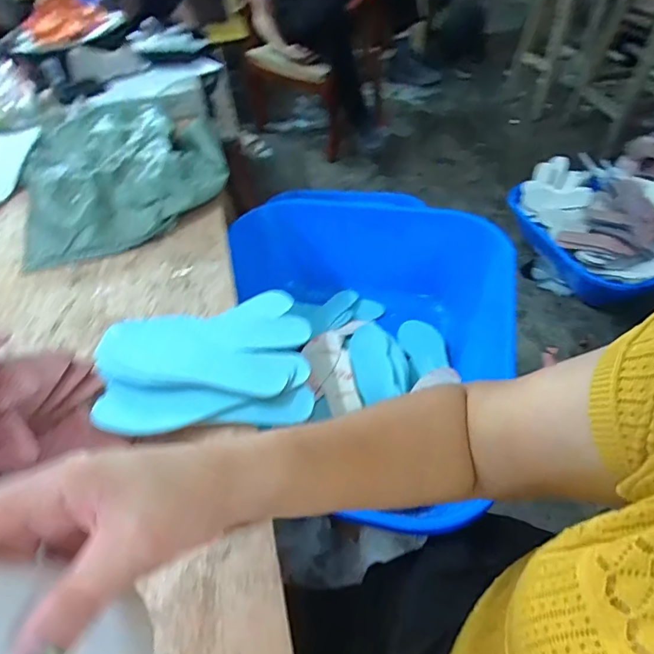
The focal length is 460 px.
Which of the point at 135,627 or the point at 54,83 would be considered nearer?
the point at 135,627

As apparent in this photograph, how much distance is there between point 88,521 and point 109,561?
0.073 feet

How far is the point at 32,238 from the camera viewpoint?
2.305ft

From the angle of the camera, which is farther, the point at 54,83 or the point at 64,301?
the point at 54,83

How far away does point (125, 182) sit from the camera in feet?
2.411

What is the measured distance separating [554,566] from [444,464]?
11.6 cm

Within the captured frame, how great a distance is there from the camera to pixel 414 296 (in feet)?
3.012

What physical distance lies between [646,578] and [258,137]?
2.460 meters

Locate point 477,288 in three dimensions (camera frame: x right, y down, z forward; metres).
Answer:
(0.275, -0.069, 0.840)

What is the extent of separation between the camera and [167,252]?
2.226 feet

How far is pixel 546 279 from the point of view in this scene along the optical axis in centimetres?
162.8

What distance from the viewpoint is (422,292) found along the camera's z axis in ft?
2.985

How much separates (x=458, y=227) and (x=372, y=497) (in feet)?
2.094

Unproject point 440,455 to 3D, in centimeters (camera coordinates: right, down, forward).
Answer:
(8.5, 9.7, 33.9)

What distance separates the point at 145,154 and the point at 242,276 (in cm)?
27.2

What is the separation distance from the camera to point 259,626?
1.089ft

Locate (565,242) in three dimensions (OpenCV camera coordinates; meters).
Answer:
(0.778, -0.273, 1.508)

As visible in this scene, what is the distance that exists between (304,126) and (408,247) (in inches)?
72.32

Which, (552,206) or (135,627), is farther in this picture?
(552,206)

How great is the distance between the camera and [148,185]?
71.9 cm

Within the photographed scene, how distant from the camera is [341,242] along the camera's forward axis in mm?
935

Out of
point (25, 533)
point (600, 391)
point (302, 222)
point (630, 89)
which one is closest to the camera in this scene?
point (25, 533)

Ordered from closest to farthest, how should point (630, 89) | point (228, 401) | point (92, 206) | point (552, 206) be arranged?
point (228, 401) < point (92, 206) < point (552, 206) < point (630, 89)
